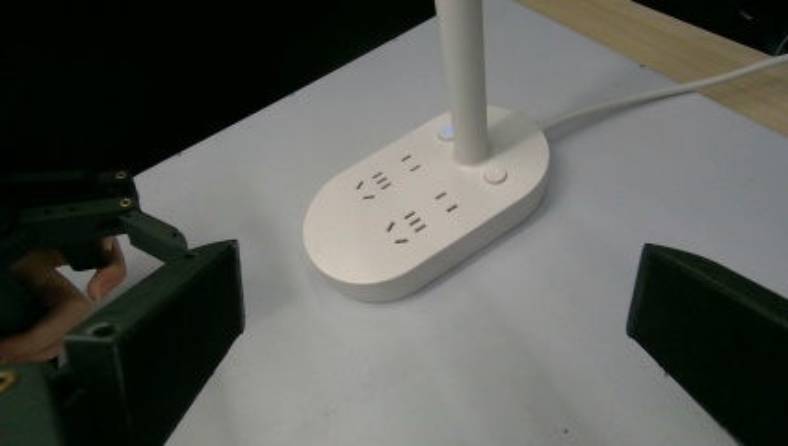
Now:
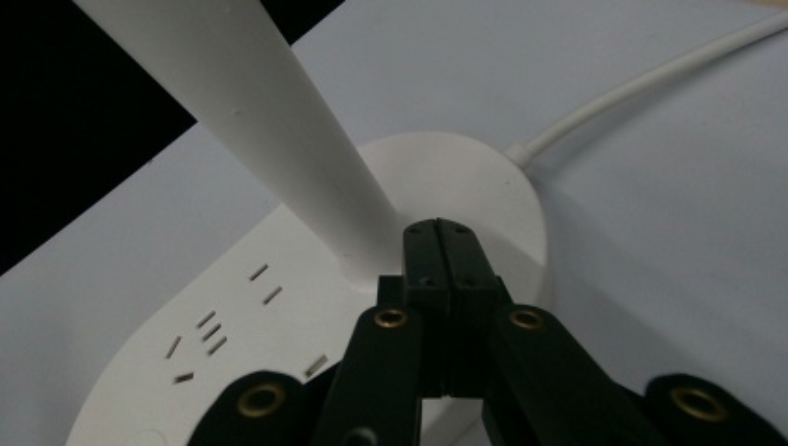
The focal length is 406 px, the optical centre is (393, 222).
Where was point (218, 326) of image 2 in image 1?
[385, 178]
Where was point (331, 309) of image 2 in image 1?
[448, 176]
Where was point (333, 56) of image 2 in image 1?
[428, 49]
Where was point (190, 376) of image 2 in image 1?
[372, 197]
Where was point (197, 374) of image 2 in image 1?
[376, 196]
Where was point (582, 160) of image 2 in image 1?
[571, 137]
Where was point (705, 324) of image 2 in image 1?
[607, 209]
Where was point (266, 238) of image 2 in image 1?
[408, 143]
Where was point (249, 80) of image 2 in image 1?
[475, 72]
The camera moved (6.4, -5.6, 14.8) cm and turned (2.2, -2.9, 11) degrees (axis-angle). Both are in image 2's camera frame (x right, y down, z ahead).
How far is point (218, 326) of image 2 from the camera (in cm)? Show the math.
Match in image 1: (385, 178)
Lens distortion: small
Corrected for the turn = (385, 178) rotated by (-2.2, 2.9, -11) degrees = (399, 194)
Shift in x = 399 - 218 = 181 px
Pixels from centre = 399 - 393 = 6 px
Depth = (focal length * move right - pixels from centre * move ahead) / shift = (406 * 6.4 - 6 * 14.8) / 181 = (2598.4 - 88.8) / 181 = 2509.6 / 181 = 13.9 cm
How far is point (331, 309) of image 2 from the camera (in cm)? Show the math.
Match in image 1: (448, 176)
Lens distortion: small
Corrected for the turn = (448, 176) rotated by (-2.2, 2.9, -11) degrees = (460, 180)
Shift in x = 460 - 331 = 129 px
Pixels from centre = 460 - 393 = 67 px
Depth = (focal length * move right - pixels from centre * move ahead) / shift = (406 * 6.4 - 67 * 14.8) / 129 = (2598.4 - 991.6) / 129 = 1606.8 / 129 = 12.5 cm
